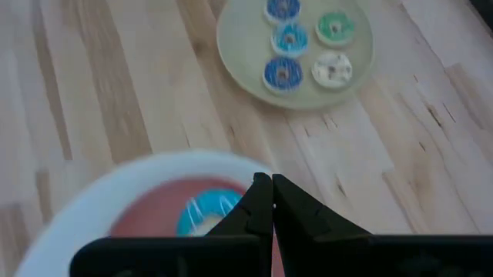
Going straight to the blue-iced donut at (290, 38) from the light blue donut at (214, 202), does the wrist move toward the image's right or left side?
[A] right [B] left
[A]
Viewed upside down, would the light blue donut at (214, 202) look higher in the photo than the blue-iced donut at (290, 38)?
[A] yes [B] no
[A]
